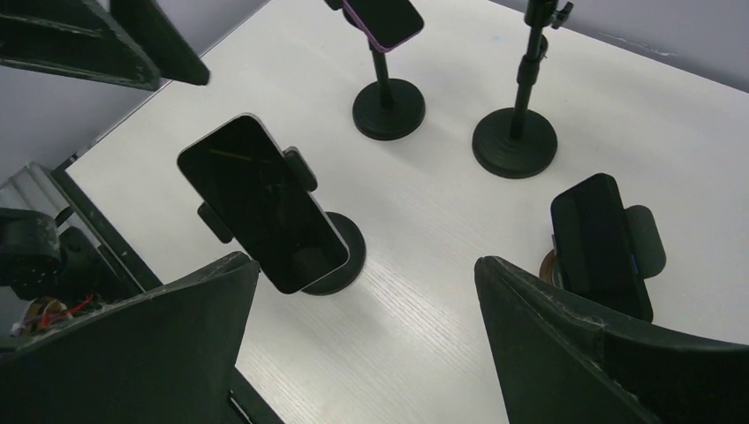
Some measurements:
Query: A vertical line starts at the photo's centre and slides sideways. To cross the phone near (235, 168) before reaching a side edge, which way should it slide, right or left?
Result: left
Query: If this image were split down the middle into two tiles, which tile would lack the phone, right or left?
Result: right
